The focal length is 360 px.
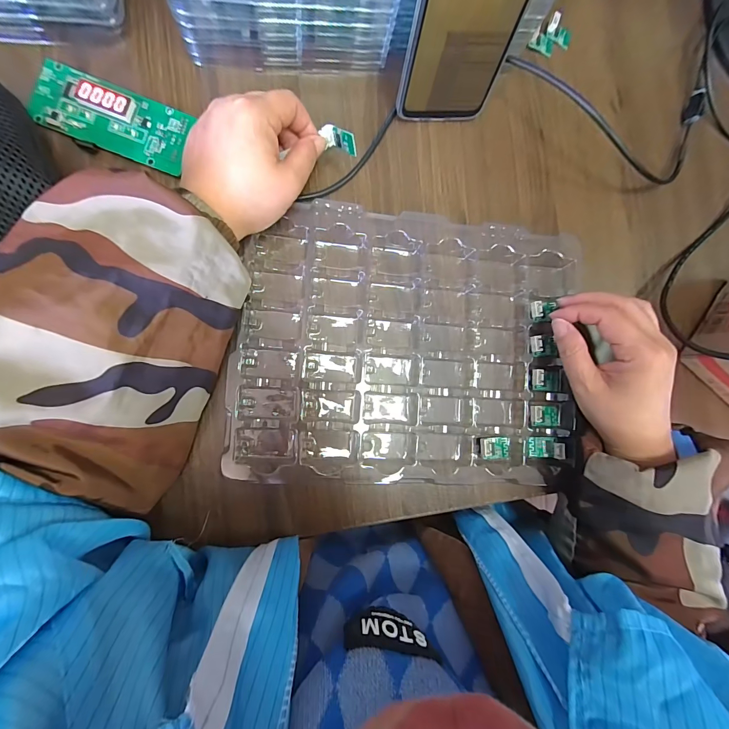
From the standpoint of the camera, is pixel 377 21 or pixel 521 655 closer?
pixel 521 655

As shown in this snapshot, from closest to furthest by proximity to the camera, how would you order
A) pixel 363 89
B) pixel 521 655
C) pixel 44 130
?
1. pixel 521 655
2. pixel 44 130
3. pixel 363 89

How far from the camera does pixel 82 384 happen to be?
0.187 meters

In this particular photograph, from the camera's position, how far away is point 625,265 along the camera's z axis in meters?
0.333

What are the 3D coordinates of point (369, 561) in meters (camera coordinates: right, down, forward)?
(0.003, 0.136, 0.248)

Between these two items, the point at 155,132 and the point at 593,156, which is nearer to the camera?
the point at 155,132

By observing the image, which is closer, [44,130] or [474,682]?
[474,682]

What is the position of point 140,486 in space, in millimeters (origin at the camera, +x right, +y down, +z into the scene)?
(-138, 75, 221)

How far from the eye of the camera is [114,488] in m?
0.207

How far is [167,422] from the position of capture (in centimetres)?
22.5

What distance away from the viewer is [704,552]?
0.814ft

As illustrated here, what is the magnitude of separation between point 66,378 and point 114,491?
71 millimetres

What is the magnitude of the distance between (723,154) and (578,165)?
0.157 meters

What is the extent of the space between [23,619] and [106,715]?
0.046m

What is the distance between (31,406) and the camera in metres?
0.174

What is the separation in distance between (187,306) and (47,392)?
0.260 feet

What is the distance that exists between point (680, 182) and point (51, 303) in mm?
508

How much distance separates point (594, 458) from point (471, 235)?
19.6 cm

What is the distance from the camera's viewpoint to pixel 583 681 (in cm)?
15.8

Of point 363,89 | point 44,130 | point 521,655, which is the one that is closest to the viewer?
point 521,655

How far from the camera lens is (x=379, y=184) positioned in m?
0.297

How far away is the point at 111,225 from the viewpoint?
0.194m

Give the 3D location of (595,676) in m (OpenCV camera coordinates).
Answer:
(0.100, 0.135, 0.156)
